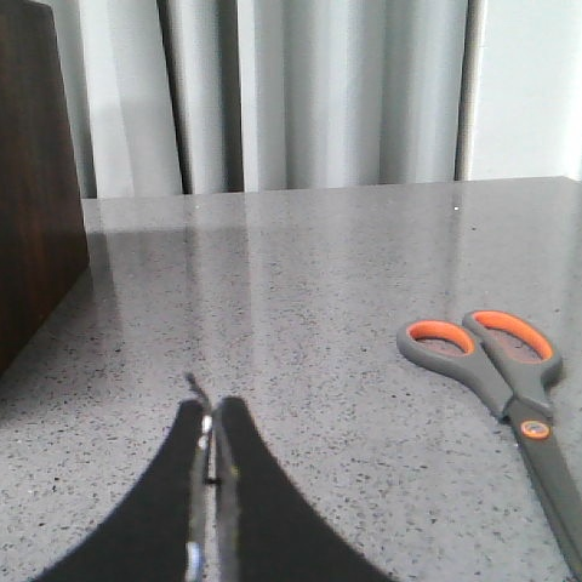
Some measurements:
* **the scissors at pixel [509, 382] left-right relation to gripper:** right
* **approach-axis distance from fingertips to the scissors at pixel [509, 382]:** 6 in
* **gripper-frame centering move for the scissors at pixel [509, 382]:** 6 in right, then 3 in down
